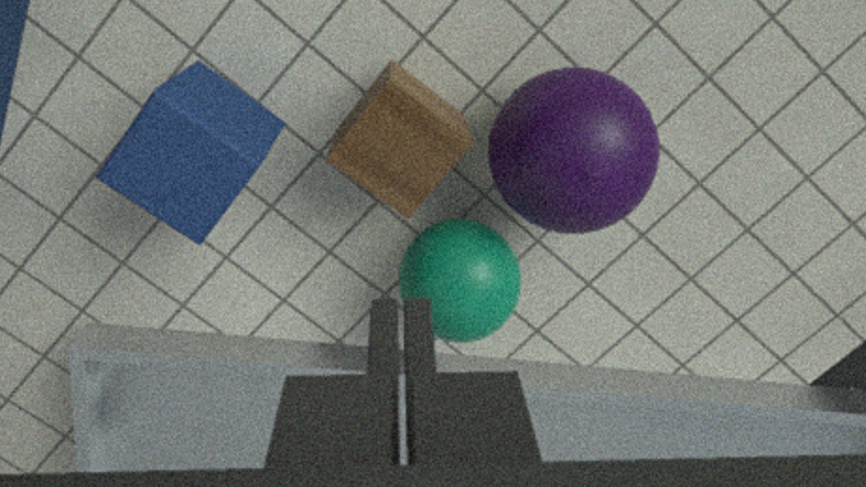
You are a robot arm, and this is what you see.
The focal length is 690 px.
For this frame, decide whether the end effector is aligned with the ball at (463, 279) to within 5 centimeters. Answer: yes
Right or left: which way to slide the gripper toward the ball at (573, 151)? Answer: right
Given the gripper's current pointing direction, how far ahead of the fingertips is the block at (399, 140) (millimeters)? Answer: 72 millimeters
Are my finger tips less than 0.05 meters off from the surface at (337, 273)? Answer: no
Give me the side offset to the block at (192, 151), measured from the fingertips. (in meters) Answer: left by 0.054 meters
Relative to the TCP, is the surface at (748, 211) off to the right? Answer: yes
